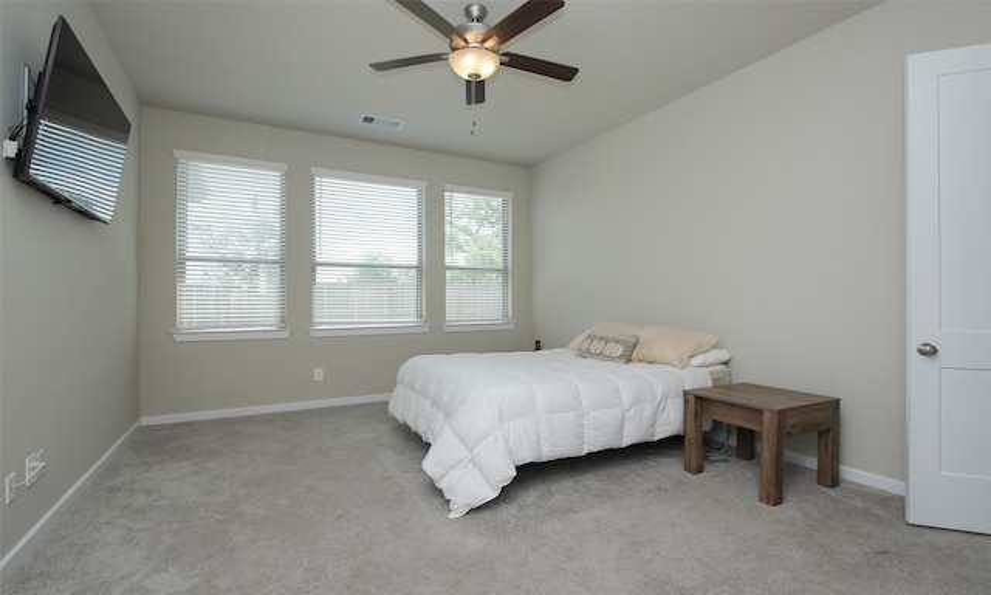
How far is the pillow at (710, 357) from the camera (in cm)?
350.9
